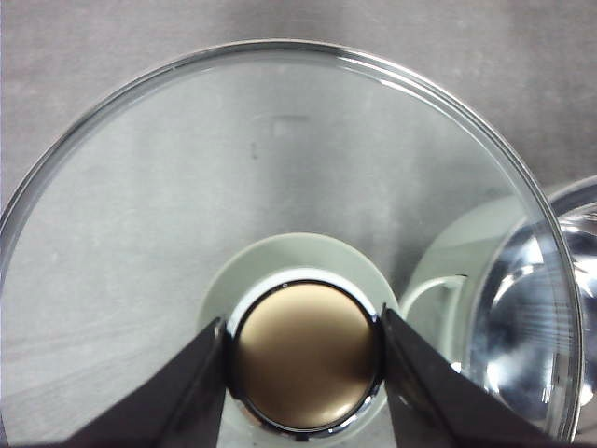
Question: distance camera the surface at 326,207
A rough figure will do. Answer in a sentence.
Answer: I'd say 15in.

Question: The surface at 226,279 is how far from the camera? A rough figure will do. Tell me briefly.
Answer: Estimated at 5in.

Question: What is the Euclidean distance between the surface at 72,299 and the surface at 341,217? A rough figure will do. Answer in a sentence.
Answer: It's about 10in.

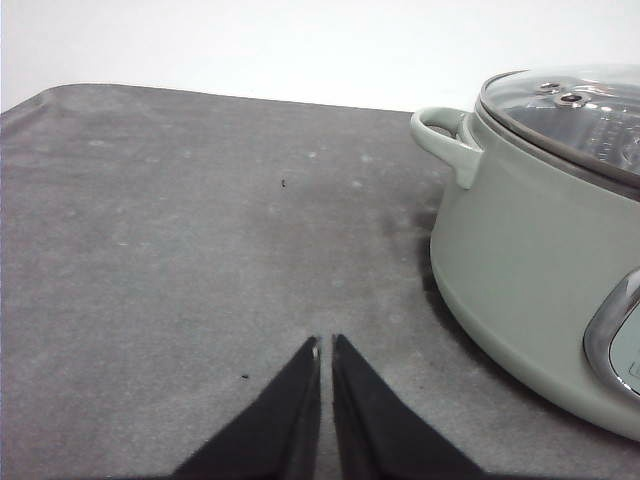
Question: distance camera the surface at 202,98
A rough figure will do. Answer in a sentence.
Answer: I'd say 27in.

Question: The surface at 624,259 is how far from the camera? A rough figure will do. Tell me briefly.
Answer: Estimated at 8in.

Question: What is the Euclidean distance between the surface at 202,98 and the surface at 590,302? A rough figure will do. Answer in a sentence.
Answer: It's about 24in.

